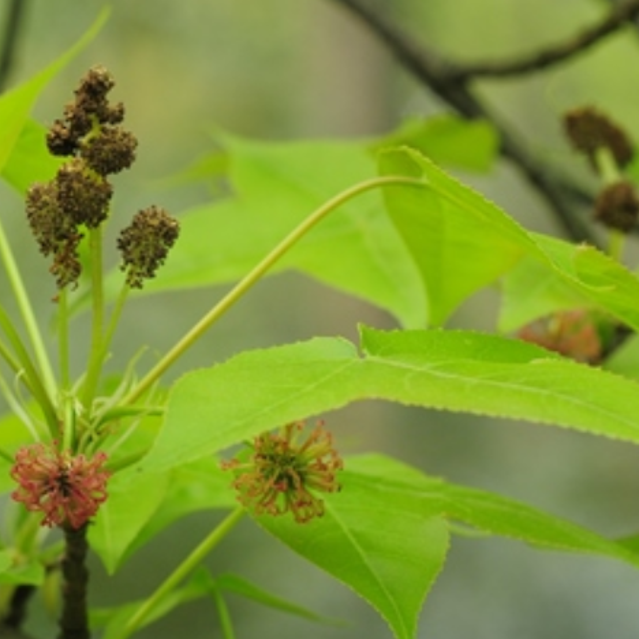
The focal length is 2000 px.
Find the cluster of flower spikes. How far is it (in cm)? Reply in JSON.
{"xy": [94, 187], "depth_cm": 27.3}
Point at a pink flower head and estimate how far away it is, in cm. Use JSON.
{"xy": [288, 471], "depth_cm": 27.9}
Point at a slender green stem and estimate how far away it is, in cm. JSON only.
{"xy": [257, 277], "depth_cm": 29.7}
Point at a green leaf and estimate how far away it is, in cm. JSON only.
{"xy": [497, 512], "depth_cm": 28.3}
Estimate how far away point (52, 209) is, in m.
0.275
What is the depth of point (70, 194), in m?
0.273
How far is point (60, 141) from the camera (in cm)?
27.7
